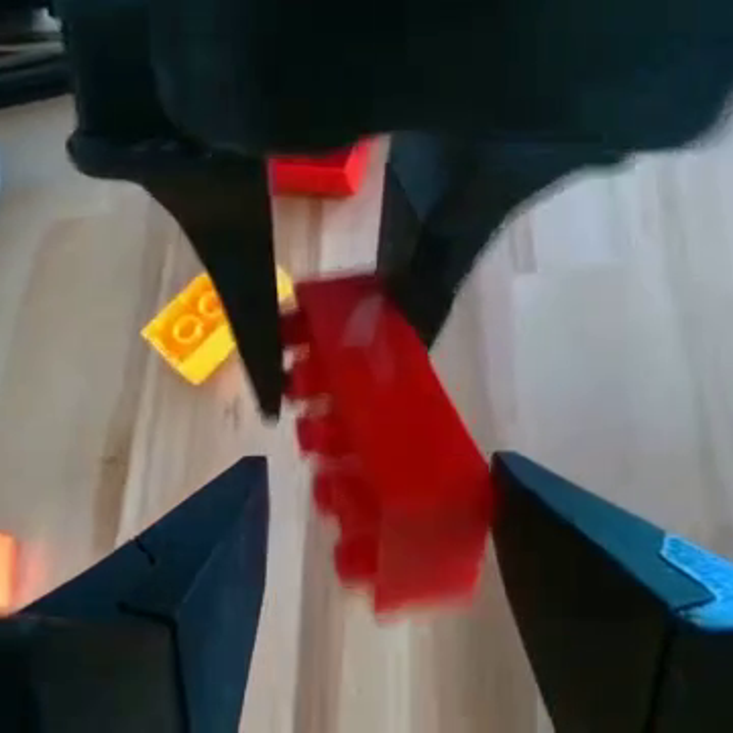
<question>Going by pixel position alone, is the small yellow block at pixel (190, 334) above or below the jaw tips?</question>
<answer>above</answer>
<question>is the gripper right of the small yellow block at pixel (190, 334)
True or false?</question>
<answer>true</answer>
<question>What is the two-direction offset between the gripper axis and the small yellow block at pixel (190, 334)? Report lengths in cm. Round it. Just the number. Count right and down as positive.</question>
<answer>[-7, 4]</answer>
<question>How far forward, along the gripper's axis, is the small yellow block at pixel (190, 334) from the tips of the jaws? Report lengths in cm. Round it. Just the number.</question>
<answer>19</answer>
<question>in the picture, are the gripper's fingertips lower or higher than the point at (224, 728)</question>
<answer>higher</answer>
